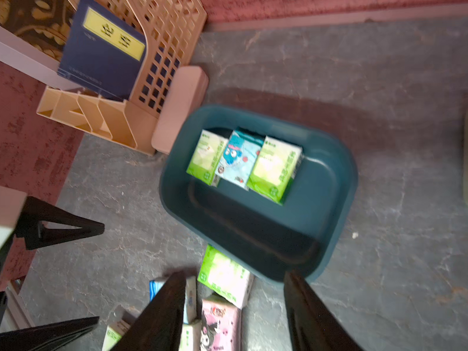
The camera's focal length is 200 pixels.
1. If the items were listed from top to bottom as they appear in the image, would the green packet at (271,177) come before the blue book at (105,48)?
no
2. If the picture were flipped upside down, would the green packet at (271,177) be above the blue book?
yes
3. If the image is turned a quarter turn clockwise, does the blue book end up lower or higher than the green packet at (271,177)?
higher
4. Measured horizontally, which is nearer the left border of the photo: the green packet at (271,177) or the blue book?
the blue book
